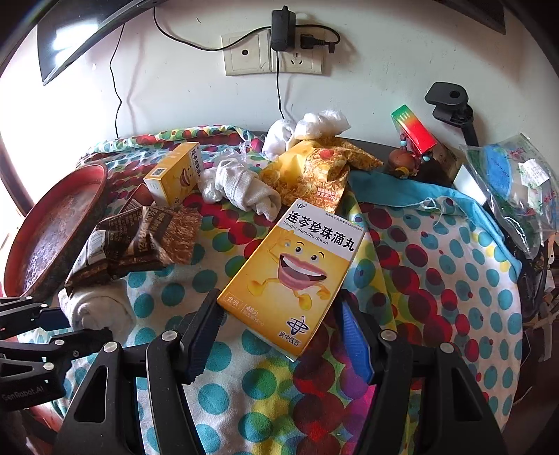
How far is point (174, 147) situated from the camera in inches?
14.28

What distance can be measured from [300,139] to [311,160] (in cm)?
5.6

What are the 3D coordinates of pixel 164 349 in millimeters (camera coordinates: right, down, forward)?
(-43, 42, 65)

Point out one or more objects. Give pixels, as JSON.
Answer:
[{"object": "white sock", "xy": [97, 307]}]

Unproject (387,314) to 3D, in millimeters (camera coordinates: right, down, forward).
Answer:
(77, 54, 131)

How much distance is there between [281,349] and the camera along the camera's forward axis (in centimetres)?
9.2

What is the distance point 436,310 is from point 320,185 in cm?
17.0

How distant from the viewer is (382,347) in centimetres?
6.9

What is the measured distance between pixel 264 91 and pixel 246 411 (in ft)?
1.437

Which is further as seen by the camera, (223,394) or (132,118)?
(132,118)

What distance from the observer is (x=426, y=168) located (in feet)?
0.990

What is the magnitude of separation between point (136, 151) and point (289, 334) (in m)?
0.494

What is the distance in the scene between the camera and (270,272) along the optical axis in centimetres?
11.2

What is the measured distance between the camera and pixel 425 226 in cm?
21.4

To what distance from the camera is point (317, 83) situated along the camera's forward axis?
296 mm

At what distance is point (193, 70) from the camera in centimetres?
29.3

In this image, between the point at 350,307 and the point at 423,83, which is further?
the point at 423,83

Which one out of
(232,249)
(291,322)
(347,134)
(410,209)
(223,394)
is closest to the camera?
(291,322)
